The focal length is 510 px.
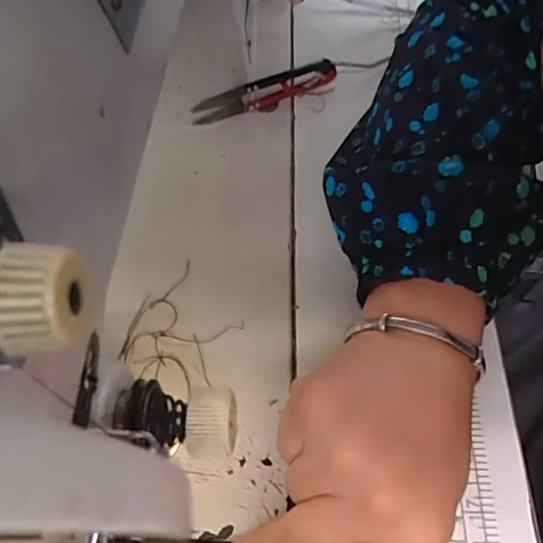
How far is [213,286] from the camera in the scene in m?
0.30

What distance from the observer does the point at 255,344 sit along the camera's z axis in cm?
28.8

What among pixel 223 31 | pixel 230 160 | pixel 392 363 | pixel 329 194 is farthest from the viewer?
pixel 230 160

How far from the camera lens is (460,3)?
28.9 centimetres

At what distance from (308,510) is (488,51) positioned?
0.24m

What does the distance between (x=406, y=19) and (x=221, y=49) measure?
0.17 metres

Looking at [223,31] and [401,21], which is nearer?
[223,31]

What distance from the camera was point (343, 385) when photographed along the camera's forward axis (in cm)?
20.1

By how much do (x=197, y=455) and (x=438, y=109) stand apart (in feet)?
0.72

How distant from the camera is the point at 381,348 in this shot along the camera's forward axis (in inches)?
8.52

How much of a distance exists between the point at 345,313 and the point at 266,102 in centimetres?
16.8

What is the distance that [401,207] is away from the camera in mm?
239

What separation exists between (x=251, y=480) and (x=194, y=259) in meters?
0.13

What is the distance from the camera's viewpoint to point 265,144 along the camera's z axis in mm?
351

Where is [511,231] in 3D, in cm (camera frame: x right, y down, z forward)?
(11.4, -1.9, 24.1)

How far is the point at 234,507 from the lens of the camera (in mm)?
250

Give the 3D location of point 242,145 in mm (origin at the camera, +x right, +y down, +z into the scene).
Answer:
(-20, -86, 347)

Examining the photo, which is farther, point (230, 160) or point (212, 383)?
point (230, 160)

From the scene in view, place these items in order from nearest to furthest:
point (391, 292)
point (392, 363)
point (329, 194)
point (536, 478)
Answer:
1. point (392, 363)
2. point (391, 292)
3. point (329, 194)
4. point (536, 478)

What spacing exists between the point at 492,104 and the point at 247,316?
0.17 m

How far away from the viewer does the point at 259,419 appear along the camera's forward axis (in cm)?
26.6

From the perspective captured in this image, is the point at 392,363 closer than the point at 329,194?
Yes

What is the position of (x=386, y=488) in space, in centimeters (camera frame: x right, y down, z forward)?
(4.1, 7.7, 18.0)
